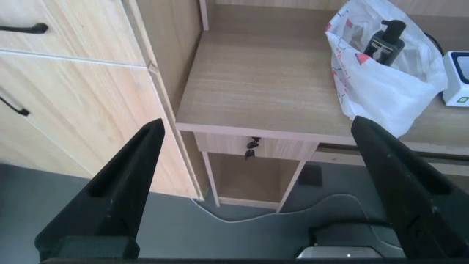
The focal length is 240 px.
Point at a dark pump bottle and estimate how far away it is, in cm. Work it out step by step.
Position in the image: (385, 47)
Opposite edges: (376, 33), (401, 49)
Span in the image = √((401 − 376)² + (49 − 33)²) = 30 px
Physical span ≈ 6.2 cm
Distance from the camera = focal length × physical span / span in the image = 240 × 6.2 / 30 = 49.6 cm
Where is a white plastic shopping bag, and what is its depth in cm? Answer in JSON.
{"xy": [386, 94], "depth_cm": 44.9}
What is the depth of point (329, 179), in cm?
120.9
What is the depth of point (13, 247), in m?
1.077
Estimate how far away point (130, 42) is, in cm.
41.0
